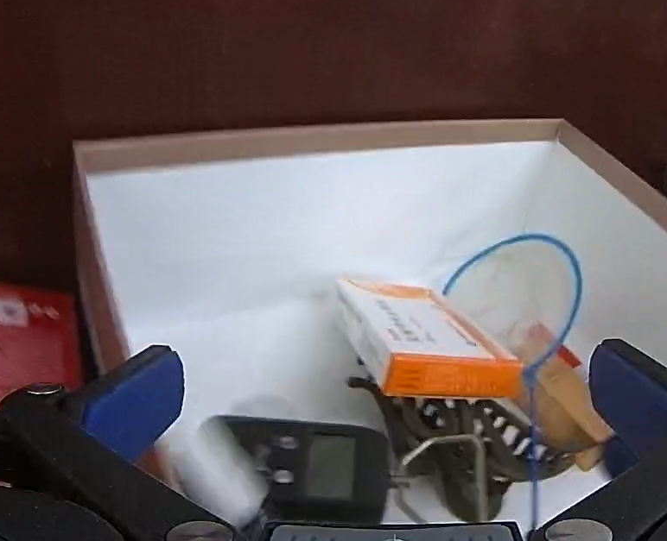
[request] Point to an orange-and-white carton. Not visible? Then just say "N/A".
[reply] 423,334
